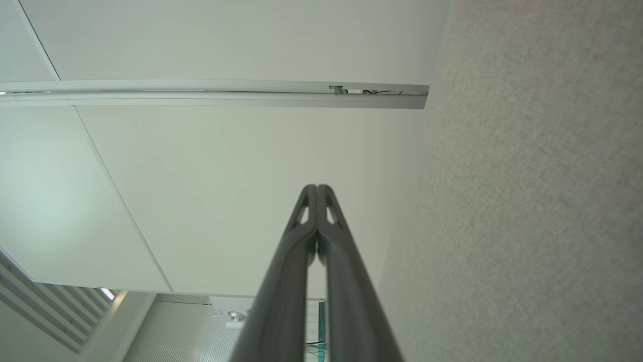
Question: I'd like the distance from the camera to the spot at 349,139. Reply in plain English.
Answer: Depth: 29.0 inches.

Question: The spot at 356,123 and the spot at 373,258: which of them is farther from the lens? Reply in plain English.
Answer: The spot at 373,258 is the farther one.

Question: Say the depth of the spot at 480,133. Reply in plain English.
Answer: Estimated at 8.8 inches.

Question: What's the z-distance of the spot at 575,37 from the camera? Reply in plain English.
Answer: The camera is 5.4 inches from the spot at 575,37.

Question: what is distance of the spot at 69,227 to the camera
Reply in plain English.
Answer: It's roughly 38.7 inches from the lens.

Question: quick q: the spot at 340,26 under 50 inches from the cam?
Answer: yes

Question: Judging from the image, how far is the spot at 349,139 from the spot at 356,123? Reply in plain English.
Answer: Looks like 2.1 inches.

